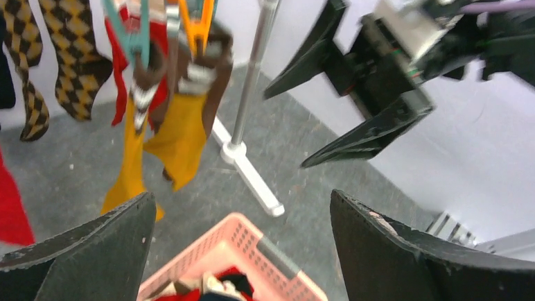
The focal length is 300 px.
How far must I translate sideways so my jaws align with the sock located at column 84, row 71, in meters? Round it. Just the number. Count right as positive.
-0.25
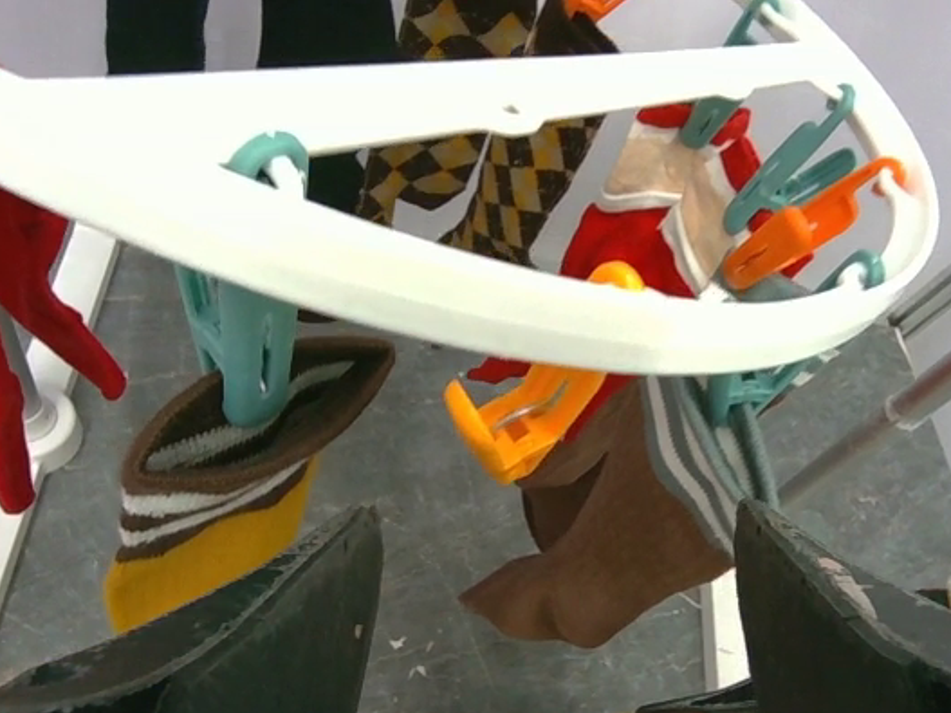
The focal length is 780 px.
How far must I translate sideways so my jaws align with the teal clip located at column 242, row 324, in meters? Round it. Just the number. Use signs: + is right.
-0.06
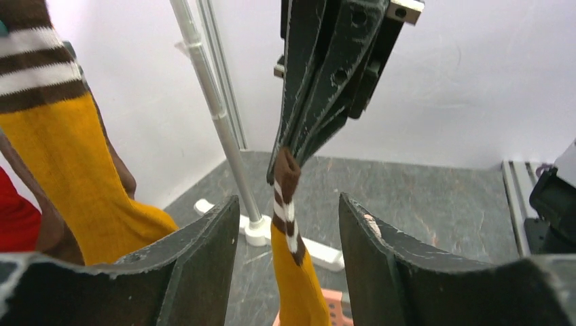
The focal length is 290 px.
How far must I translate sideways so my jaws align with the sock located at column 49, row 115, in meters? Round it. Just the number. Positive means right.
-0.16
